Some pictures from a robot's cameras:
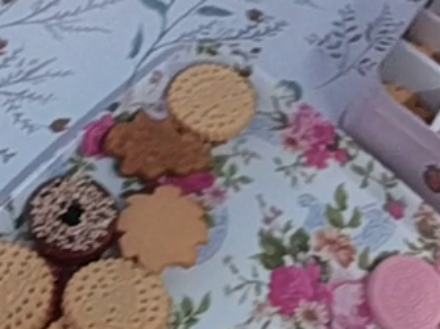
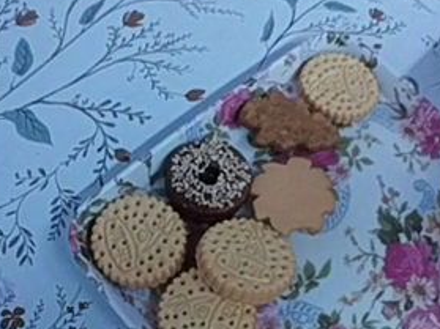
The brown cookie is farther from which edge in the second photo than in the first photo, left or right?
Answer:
left
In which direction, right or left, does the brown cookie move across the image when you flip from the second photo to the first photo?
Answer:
left
